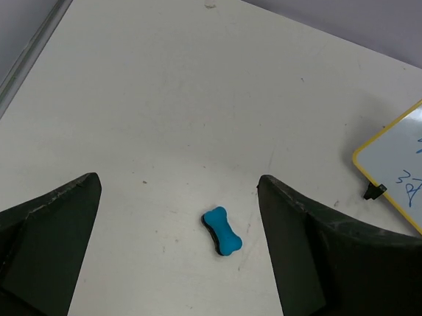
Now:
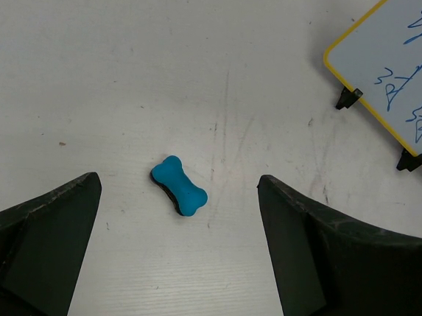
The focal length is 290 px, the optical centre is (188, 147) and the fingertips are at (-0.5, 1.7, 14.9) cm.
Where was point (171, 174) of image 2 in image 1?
[217, 220]
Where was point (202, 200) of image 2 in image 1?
[237, 245]
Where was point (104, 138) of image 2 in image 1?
[173, 184]
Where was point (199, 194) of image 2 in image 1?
[236, 240]
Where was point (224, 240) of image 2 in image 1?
[250, 283]
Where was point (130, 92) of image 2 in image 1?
[198, 155]
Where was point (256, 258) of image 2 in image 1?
[274, 307]
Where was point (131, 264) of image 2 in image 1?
[174, 283]
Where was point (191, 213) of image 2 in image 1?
[227, 254]
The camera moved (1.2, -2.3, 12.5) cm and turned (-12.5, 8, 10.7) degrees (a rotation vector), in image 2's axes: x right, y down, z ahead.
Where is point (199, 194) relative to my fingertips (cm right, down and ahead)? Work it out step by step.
Match in image 1: (236, 240)
Lens distortion: small
With the camera's turn undone = (236, 240) rotated by (12.5, -8, -10.7) degrees = (204, 167)
Shift in y = 167 - 194 = -27 px
Pixels from centre = 167 - 147 = 20 px
Depth = (focal length · move down - pixels from centre · move ahead) / shift = (290 · (-2.3) - 20 · 12.5) / (-27) = (-667 - 250) / (-27) = -917 / (-27) = 34.0 cm
Right of the camera = (x - centre x) · depth / focal length = (199 - 188) · 34.0 / 290 = 1.3 cm
Down from the camera = (y - centre y) · depth / focal length = (194 - 147) · 34.0 / 290 = 5.5 cm
From the fingertips = (right, down, depth) - fingertips = (1.3, 5.5, 34.0) - (-0.5, 1.7, 14.9) = (1.8, 3.8, 19.1) cm
Between the fingers? no
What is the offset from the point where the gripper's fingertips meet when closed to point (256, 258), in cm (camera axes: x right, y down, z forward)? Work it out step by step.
Match in image 1: (274, 307)
Lens distortion: small
With the camera's turn undone = (274, 307) rotated by (12.5, -8, -10.7) degrees = (246, 216)
Shift in y = 216 - 258 = -42 px
Pixels from centre = 216 - 147 = 69 px
Depth = (focal length · move down - pixels from centre · move ahead) / shift = (290 · (-2.3) - 69 · 12.5) / (-42) = (-667 - 862.5) / (-42) = -1529.5 / (-42) = 36.4 cm
Right of the camera ≈ 8.7 cm
Down from the camera ≈ 14.0 cm
From the fingertips = (right, down, depth) - fingertips = (8.7, 14.0, 36.4) - (-0.5, 1.7, 14.9) = (9.2, 12.3, 21.5) cm
Between the fingers? no
